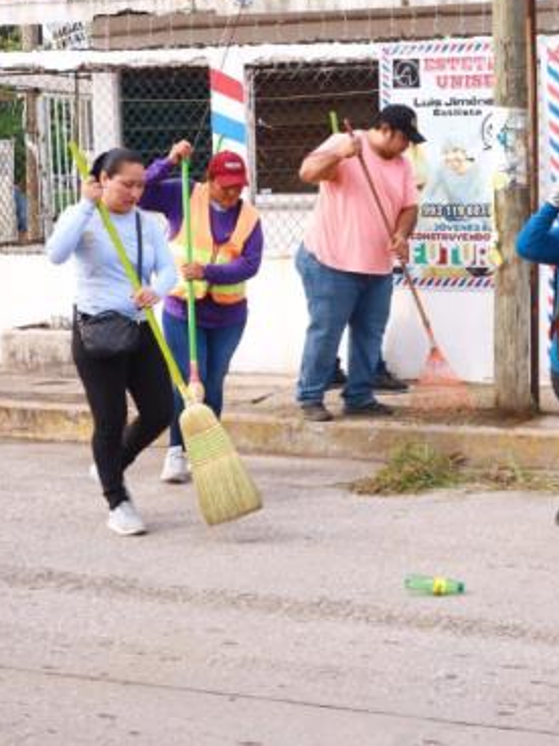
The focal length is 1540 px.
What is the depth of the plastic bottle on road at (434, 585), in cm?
602.9
